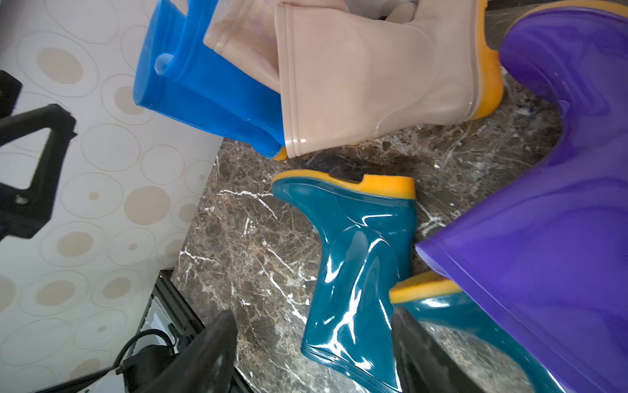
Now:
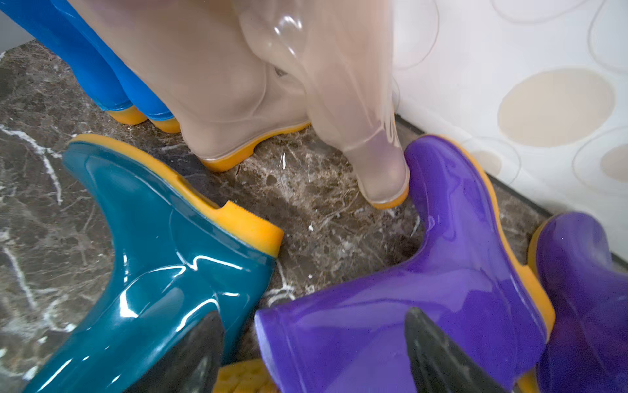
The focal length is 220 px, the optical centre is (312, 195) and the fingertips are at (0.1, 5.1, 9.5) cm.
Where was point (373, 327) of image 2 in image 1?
[529, 223]
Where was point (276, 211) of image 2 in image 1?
[400, 166]
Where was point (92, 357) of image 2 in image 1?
[332, 287]
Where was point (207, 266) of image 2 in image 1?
[371, 220]
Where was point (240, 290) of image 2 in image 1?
[397, 228]
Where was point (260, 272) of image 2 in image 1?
[407, 213]
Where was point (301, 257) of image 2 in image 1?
[437, 193]
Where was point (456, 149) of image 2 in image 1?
[567, 9]
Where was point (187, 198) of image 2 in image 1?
[339, 185]
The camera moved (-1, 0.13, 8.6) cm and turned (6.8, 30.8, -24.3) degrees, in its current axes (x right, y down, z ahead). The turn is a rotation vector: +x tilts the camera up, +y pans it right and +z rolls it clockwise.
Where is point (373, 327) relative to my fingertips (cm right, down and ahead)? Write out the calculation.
Match in image 1: (529, 223)
Lens distortion: small, but non-square pixels can throw off triangulation
Estimated depth ≈ 16.1 cm
Right of the camera ≈ 4.4 cm
Down from the camera ≈ 9.1 cm
From the fingertips = (right, down, depth) − fingertips = (4.4, 9.1, 16.1) − (0.1, 5.1, 9.5) = (4.3, 4.0, 6.6) cm
Between the fingers? no
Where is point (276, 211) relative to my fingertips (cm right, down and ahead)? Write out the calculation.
Match in image 1: (400, 166)
Lens distortion: small
Without the rotation = (400, 166) rotated by (-6.8, -30.8, 24.3) degrees = (279, 205)
Shift in y = 205 − 211 = -6 px, too small to triangulate
Estimated depth ≈ 29.5 cm
Right of the camera = (x − centre x) × depth ÷ focal length = (276 − 312) × 29.5 ÷ 220 = -4.8 cm
Down from the camera = (y − centre y) × depth ÷ focal length = (211 − 195) × 29.5 ÷ 220 = 2.1 cm
From the fingertips = (right, down, depth) − fingertips = (-4.8, 2.1, 29.5) − (0.1, 5.1, 9.5) = (-4.9, -3.0, 20.0) cm
Between the fingers? no
